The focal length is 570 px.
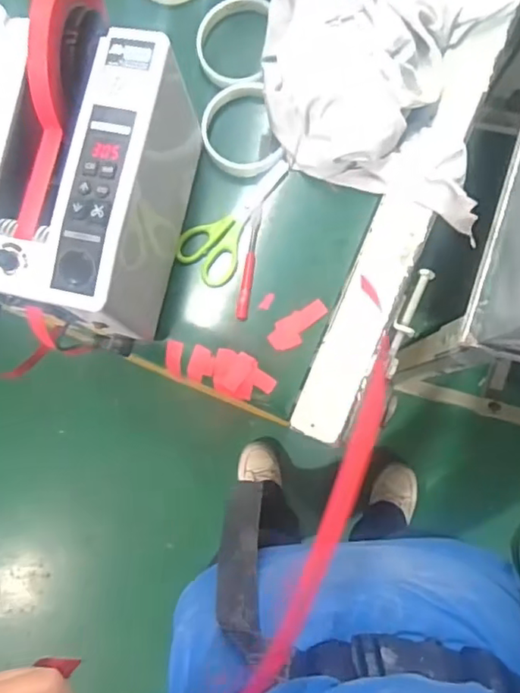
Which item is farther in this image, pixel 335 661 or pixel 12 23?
pixel 12 23

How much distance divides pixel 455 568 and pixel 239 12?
1.725 feet

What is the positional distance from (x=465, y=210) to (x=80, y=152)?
13.38 inches

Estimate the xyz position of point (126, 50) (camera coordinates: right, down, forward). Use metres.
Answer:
(-0.102, -0.215, 0.425)

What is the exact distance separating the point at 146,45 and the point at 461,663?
470 millimetres

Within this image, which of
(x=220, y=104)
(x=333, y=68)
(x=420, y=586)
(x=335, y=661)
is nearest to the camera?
(x=335, y=661)

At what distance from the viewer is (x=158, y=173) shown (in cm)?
52.7

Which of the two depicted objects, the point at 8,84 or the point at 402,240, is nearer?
the point at 8,84

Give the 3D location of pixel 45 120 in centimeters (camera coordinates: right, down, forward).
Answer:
(-16.7, -17.1, 43.2)

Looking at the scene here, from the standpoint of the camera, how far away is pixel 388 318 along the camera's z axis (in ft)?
1.727

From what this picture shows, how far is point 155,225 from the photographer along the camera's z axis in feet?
1.759

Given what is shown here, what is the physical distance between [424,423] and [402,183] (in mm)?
766

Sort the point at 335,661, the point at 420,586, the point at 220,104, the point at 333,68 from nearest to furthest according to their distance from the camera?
the point at 335,661
the point at 420,586
the point at 333,68
the point at 220,104

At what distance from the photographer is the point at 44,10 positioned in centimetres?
40.2

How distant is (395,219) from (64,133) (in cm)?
29.4

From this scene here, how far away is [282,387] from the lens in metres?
0.534

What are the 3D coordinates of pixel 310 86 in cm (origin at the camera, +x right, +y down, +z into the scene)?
(3.7, -21.4, 50.1)

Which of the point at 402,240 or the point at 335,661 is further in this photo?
the point at 402,240

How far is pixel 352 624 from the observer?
1.224 ft

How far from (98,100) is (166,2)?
22.9cm

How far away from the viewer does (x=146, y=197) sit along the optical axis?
0.528 metres

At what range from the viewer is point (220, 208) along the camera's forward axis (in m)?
0.571

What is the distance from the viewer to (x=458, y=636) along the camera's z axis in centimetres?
37.1
